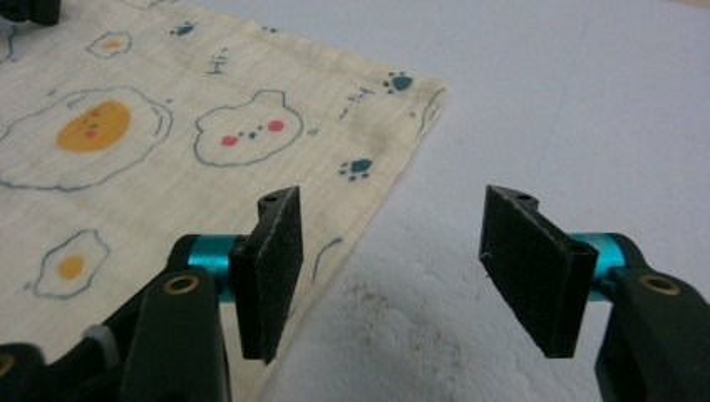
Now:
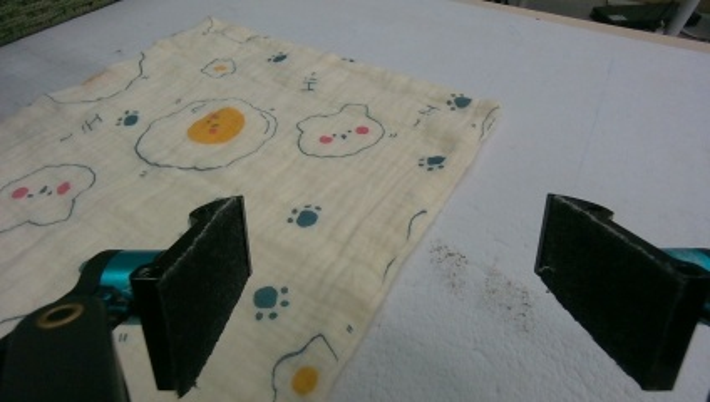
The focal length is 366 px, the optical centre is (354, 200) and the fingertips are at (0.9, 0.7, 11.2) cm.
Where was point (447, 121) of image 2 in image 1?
[381, 110]
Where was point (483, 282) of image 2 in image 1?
[406, 334]
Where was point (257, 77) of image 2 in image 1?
[155, 57]
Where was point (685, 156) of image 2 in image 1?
[663, 146]
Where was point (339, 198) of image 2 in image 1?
[235, 224]
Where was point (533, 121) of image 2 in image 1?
[486, 105]
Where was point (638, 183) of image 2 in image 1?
[606, 185]
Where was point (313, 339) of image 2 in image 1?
out of view
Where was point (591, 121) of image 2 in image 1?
[557, 102]
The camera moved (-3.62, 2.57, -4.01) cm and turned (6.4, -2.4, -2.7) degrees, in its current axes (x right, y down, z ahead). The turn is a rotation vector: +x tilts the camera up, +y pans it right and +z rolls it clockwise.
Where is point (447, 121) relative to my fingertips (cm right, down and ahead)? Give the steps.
Match in image 1: (381, 110)
Lens distortion: small
Without the rotation = (381, 110) rotated by (-6.4, 2.4, 2.7) degrees = (399, 154)
Shift in x = 399 − 447 = -48 px
Pixels from centre = 399 − 354 = 45 px
Depth = (focal length × move right − pixels from centre × move ahead) ÷ shift = (366 × (-3.62) − 45 × (-4.01)) ÷ (-48) = (-1324.92 − (-180.45)) ÷ (-48) = -1144.47 ÷ (-48) = 23.8 cm
Right of the camera = (x − centre x) × depth ÷ focal length = (447 − 354) × 23.8 ÷ 366 = 6.0 cm
Down from the camera = (y − centre y) × depth ÷ focal length = (121 − 200) × 23.8 ÷ 366 = -5.1 cm
From the fingertips = (right, down, depth) − fingertips = (6.0, -5.1, 23.8) − (0.9, 0.7, 11.2) = (5.1, -5.8, 12.6) cm
Is that point where the fingertips would close? no
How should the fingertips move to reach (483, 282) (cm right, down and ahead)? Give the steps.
Match in image 1: (406, 334)
Lens distortion: small
Without the rotation = (406, 334) rotated by (-6.4, 2.4, 2.7) degrees = (417, 387)
Shift in y = 387 − 282 = 105 px
Pixels from centre = 387 − 200 = 187 px
Depth = (focal length × move down − pixels from centre × move ahead) ÷ shift = (366 × 2.57 − 187 × (-4.01)) ÷ 105 = (940.62 − (-749.87)) ÷ 105 = 1690.49 ÷ 105 = 16.1 cm
Right of the camera = (x − centre x) × depth ÷ focal length = (483 − 354) × 16.1 ÷ 366 = 5.7 cm
Down from the camera = (y − centre y) × depth ÷ focal length = (282 − 200) × 16.1 ÷ 366 = 3.6 cm
From the fingertips = (right, down, depth) − fingertips = (5.7, 3.6, 16.1) − (0.9, 0.7, 11.2) = (4.8, 2.9, 4.9) cm
Is that point where the fingertips would close? no
